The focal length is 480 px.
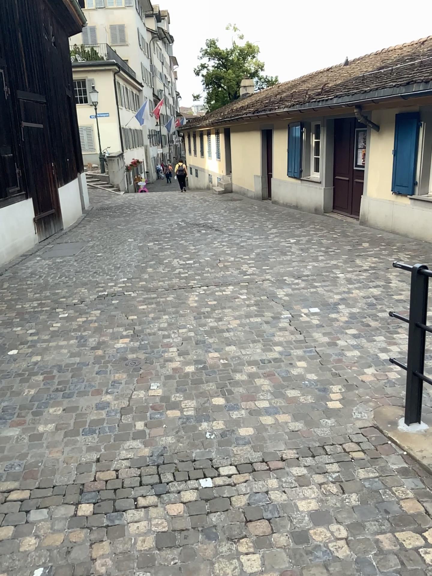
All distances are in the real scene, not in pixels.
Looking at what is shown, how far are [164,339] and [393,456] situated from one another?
2271 millimetres

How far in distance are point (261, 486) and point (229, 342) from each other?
189 cm

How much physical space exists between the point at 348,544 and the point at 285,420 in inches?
41.0

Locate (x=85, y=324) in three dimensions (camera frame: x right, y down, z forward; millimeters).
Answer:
(-1286, 420, 4762)

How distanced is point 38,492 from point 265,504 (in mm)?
1134

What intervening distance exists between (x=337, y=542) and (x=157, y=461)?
3.41 feet

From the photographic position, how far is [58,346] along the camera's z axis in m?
4.23

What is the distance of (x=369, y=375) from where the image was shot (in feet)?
11.6

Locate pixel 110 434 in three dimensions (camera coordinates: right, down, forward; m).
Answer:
(-0.64, 0.93, 2.91)

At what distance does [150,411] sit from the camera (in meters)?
3.15

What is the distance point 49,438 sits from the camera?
2.88 m

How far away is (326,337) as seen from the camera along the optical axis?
4.23 meters

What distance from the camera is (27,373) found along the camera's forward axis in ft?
12.3

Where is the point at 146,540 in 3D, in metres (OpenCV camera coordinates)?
(-0.30, 1.12, 2.08)

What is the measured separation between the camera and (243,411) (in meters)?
3.13

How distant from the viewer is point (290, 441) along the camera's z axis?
9.17 feet

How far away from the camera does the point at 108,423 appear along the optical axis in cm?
303

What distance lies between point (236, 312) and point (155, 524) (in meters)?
2.89
